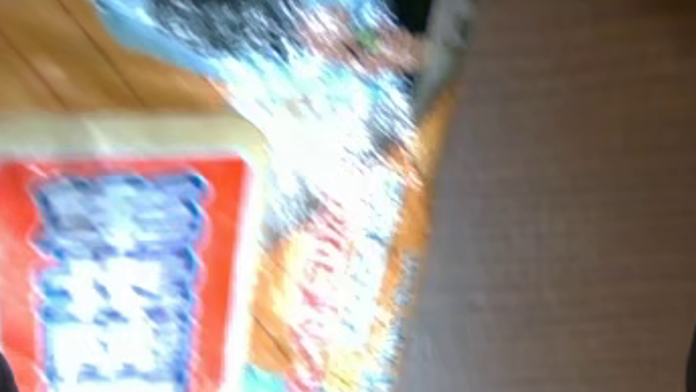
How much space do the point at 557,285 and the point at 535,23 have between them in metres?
0.069

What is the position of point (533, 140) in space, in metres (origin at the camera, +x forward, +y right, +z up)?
(0.150, 0.042, 0.013)

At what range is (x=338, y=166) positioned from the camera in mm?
111

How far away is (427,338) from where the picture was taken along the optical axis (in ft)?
0.582

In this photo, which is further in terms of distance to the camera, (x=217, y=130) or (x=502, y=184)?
(x=502, y=184)

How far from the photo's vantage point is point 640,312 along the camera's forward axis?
0.175 metres

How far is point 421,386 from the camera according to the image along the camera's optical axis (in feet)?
0.608

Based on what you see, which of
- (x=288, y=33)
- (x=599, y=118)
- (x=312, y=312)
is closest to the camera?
(x=288, y=33)

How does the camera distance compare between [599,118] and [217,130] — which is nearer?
[217,130]

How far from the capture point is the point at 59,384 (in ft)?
0.410

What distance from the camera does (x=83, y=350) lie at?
0.122 m

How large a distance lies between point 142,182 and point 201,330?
0.109 feet

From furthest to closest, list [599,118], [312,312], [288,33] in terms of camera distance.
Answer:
[599,118] > [312,312] > [288,33]

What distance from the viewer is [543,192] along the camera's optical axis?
0.156 m

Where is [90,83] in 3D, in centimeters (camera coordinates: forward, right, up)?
(9.7, -3.9, 1.7)

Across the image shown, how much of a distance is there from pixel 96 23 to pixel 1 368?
5.2 cm

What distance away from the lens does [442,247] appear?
0.164 metres

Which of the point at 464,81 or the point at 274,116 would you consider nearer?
the point at 274,116

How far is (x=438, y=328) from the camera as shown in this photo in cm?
17.6

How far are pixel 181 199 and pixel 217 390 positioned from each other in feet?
0.149

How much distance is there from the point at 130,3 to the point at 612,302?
0.139 meters

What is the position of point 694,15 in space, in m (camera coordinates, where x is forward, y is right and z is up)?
(0.137, 0.073, 0.038)

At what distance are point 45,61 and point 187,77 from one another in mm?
21
